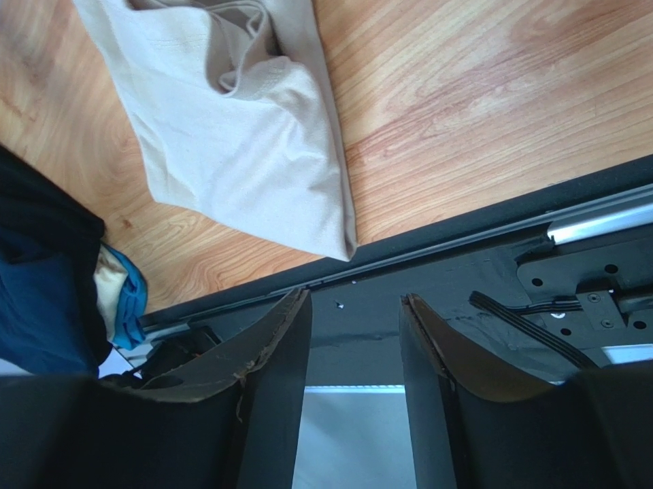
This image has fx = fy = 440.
- lateral correction for the cloth at x=259, y=147: left
- the cloth at x=259, y=147 approach depth from the jaw tips: 140 mm
